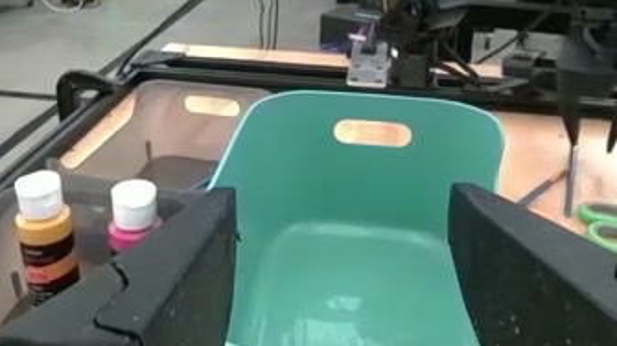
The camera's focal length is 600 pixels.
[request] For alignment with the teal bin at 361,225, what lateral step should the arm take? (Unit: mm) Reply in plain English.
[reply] 55 millimetres right, roughly.
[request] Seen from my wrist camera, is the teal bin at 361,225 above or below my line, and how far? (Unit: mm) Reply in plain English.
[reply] Looks like 216 millimetres down.
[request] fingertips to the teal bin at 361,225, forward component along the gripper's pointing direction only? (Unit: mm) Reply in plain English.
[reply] Close to 341 millimetres.
